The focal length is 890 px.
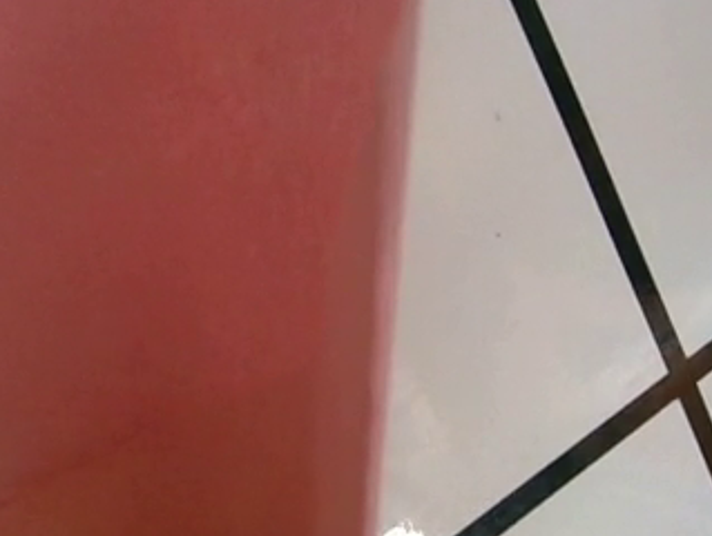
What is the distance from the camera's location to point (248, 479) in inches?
3.91

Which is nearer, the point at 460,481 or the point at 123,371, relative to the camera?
the point at 123,371

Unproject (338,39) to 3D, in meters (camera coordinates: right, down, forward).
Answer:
(-0.002, -0.027, 0.107)

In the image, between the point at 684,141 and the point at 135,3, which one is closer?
the point at 135,3

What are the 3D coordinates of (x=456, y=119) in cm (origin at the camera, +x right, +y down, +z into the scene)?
(1.2, -1.9, 11.5)

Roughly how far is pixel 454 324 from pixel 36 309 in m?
0.052

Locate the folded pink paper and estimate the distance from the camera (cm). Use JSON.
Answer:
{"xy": [112, 155], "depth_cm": 9.3}

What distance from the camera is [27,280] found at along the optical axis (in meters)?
0.089

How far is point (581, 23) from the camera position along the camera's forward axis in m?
0.125

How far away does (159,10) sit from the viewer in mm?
96

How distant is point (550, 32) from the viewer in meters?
0.122

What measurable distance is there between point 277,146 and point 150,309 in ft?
0.079

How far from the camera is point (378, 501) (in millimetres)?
108

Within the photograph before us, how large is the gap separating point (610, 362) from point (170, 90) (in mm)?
71

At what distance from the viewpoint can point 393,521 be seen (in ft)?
0.359

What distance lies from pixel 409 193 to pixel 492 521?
44 millimetres

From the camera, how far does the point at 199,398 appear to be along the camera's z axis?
0.097m
